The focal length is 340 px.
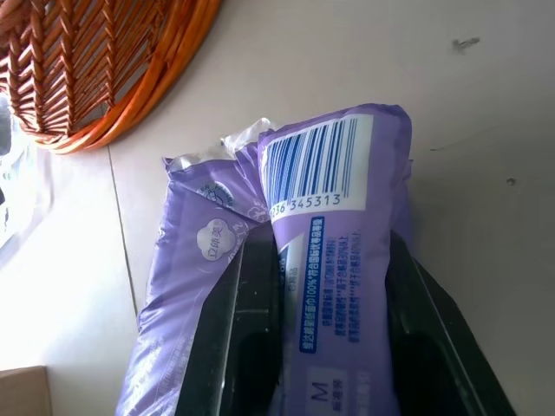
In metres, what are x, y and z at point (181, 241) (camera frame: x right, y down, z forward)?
(-0.032, 0.010, 0.114)

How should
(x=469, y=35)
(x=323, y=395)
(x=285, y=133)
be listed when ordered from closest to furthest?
(x=323, y=395) → (x=285, y=133) → (x=469, y=35)

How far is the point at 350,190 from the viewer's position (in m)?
0.068

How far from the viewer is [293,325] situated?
0.201 ft

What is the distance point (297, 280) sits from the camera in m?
0.064

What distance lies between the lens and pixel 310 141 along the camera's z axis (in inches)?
3.02

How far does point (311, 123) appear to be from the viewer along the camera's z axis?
8.1 centimetres

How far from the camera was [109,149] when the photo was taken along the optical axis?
248mm

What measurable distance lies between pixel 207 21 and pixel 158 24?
1.23 inches

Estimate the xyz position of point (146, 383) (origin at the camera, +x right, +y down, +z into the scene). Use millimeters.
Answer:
(-36, 48, 94)

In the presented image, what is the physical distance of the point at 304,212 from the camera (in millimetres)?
69

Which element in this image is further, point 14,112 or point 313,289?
point 14,112

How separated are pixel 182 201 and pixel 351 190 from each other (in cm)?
6.9

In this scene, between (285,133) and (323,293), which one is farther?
(285,133)

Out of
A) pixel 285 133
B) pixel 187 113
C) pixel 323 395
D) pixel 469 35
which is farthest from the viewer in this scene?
pixel 187 113

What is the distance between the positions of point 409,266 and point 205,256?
0.065 meters

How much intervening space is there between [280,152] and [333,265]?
1.27 inches

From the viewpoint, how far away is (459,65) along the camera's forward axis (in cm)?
11.7

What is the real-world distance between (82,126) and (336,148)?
24.0cm

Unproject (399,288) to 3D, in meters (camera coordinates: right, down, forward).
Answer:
(0.022, 0.014, 0.061)

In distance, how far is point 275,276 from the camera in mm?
65

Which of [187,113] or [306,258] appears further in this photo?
[187,113]

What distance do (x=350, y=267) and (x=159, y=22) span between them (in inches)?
8.13
